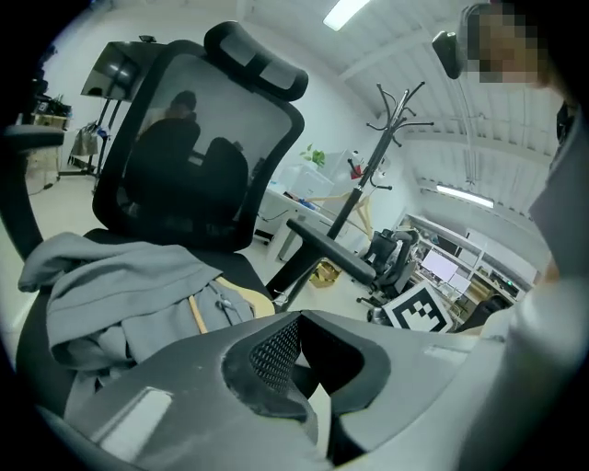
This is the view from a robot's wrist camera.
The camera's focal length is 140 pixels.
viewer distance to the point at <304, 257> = 0.34 m.
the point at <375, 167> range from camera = 0.59 m.
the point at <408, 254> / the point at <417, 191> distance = 2.65 m.
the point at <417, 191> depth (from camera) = 2.81 m.
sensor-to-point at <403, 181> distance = 2.44 m.
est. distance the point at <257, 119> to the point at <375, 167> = 0.56 m.
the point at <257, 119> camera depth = 0.33 m.
